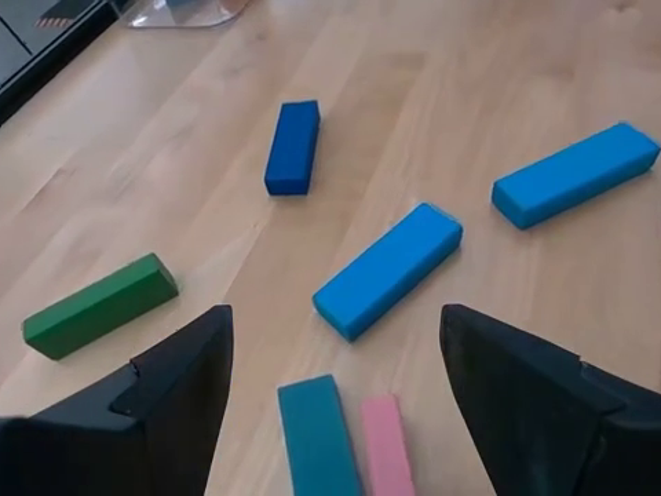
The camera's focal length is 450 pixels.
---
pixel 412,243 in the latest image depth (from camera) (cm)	21.4
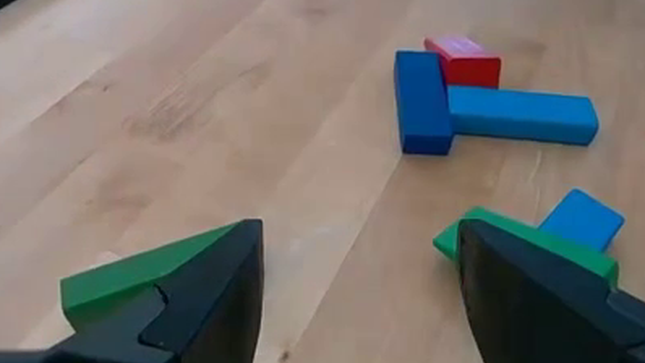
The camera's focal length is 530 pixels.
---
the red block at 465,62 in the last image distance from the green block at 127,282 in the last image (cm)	20.5
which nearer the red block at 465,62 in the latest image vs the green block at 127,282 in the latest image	green block
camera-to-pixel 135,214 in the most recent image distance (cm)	24.1
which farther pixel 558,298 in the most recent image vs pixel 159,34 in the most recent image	pixel 159,34 in the most recent image
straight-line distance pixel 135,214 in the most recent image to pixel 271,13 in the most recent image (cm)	18.3
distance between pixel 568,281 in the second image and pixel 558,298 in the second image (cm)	0.7
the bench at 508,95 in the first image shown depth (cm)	28.7
